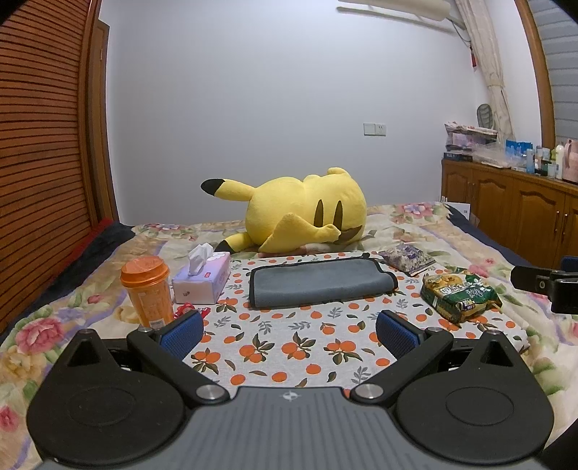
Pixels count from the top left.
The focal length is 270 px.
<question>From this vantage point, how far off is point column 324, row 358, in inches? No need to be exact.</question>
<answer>approx. 15 in</answer>
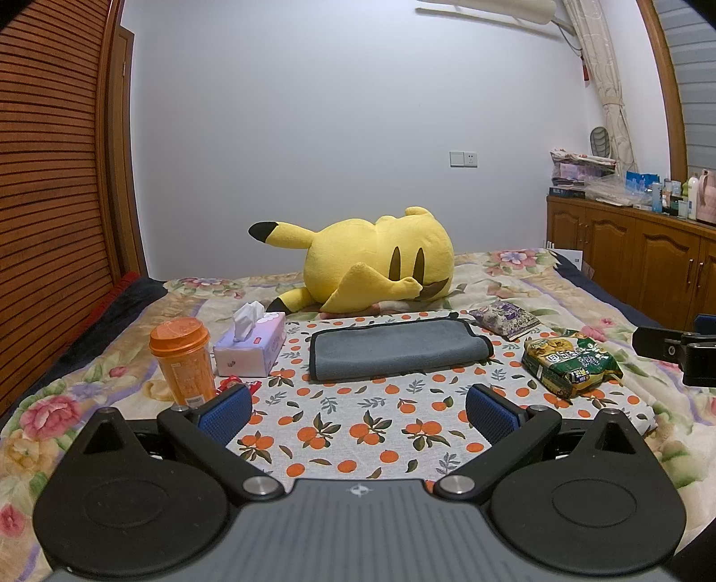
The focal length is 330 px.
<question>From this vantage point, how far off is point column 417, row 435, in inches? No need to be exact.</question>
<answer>approx. 15 in</answer>
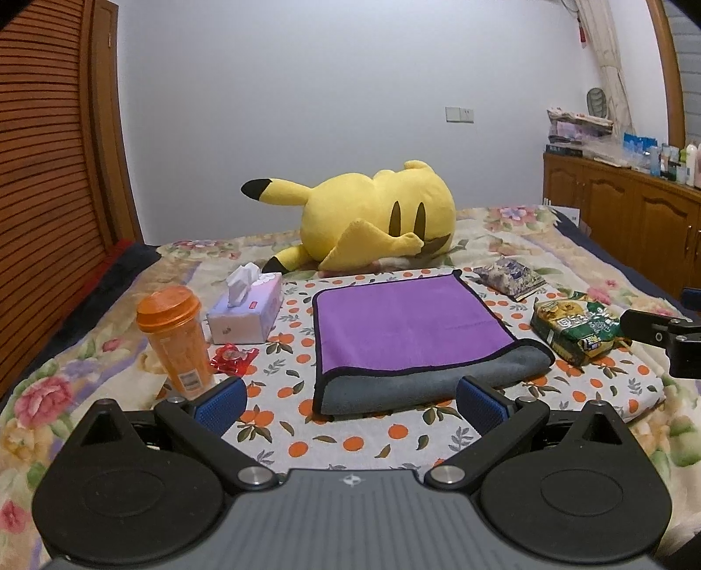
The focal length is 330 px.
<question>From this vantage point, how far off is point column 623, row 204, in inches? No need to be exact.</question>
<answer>approx. 44 in</answer>
